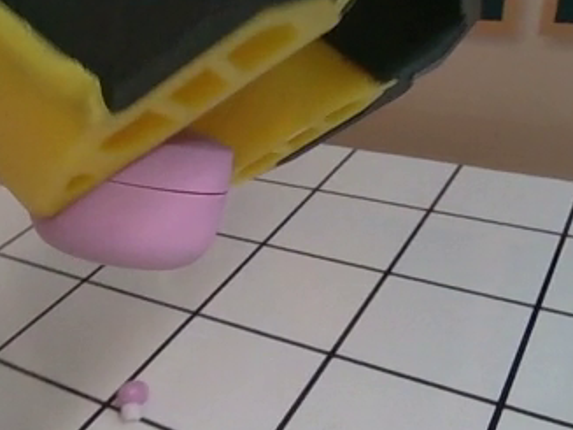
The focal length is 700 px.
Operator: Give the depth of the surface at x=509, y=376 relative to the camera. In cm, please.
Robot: 41 cm
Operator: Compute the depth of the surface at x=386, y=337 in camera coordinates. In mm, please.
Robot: 445 mm
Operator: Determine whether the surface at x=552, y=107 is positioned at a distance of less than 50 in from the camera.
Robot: yep
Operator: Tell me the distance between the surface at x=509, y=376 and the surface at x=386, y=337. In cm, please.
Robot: 7 cm
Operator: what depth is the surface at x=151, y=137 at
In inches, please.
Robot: 4 in
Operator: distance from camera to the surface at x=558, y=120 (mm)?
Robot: 673 mm
